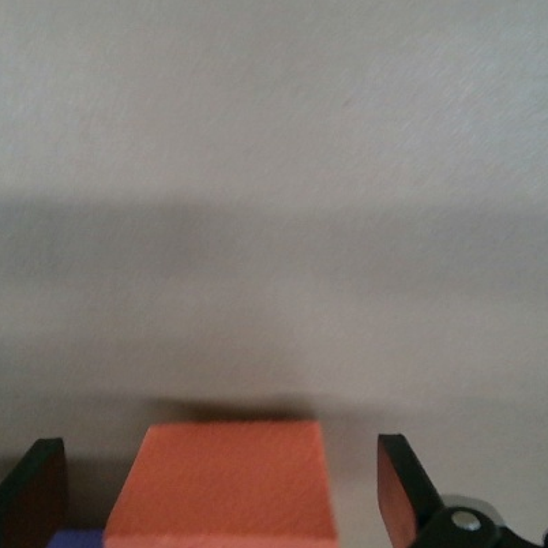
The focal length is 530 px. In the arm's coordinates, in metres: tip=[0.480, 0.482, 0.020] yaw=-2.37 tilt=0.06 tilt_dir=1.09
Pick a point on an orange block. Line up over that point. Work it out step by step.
Orange block: at (224, 490)
Where the gripper would land: (222, 444)
Error right in the picture ≈ 0.003 m
Error up in the picture ≈ -0.003 m
Picture right, in the arm's axes = (cos(yaw), sin(yaw)) = (cos(-2.37), sin(-2.37)) = (-0.717, -0.697)
Picture up, in the arm's axes = (-sin(yaw), cos(yaw)) = (0.697, -0.717)
Move = error right × picture right + error up × picture up = 0.003 × (-0.717, -0.697) + (-0.003) × (0.697, -0.717) = (-0.004, 0.000) m
Goal = tip + move = (0.480, 0.482) + (-0.004, 0.000) = (0.476, 0.482) m
Length of the move = √((-0.004)² + 0.000²) = 0.004 m
Lined up before moving (within 0.02 m)? 0.004 < 0.02, so yes
